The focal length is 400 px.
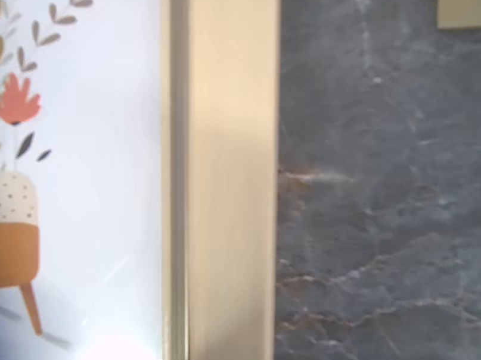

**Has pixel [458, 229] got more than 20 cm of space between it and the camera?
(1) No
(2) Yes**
1

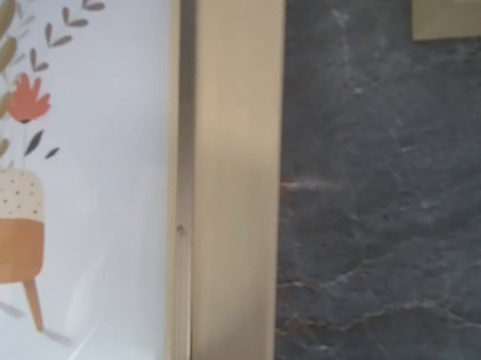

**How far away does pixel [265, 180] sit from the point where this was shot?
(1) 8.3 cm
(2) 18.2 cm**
1

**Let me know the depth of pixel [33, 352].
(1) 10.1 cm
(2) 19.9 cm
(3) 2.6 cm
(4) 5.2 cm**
1

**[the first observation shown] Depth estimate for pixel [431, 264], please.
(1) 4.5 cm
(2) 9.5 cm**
2

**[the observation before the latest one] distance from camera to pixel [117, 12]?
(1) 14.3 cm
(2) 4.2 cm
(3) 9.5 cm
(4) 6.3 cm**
3

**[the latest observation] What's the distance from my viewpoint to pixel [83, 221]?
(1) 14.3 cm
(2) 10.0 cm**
2

